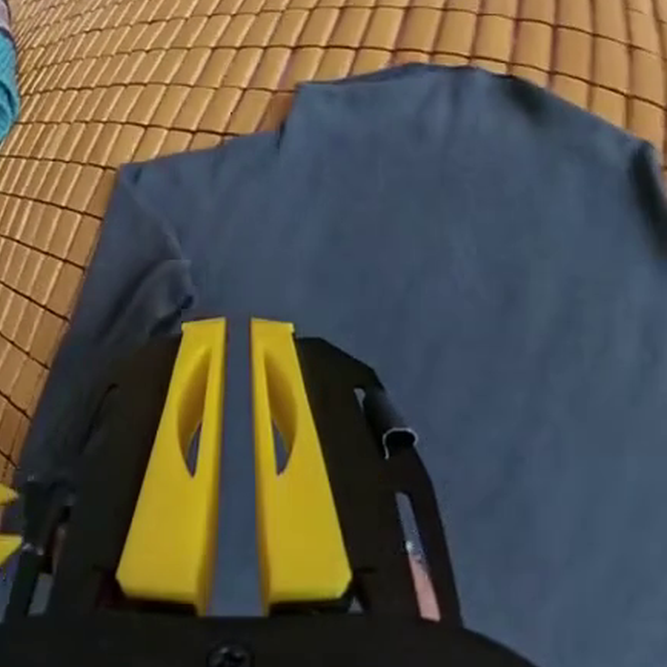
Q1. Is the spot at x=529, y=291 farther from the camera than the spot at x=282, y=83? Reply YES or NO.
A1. NO.

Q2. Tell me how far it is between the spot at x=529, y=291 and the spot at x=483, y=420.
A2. 0.060m.

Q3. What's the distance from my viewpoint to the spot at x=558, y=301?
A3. 0.183m.

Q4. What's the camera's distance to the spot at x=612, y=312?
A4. 0.176m.

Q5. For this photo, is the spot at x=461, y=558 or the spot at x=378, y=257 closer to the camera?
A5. The spot at x=461, y=558.

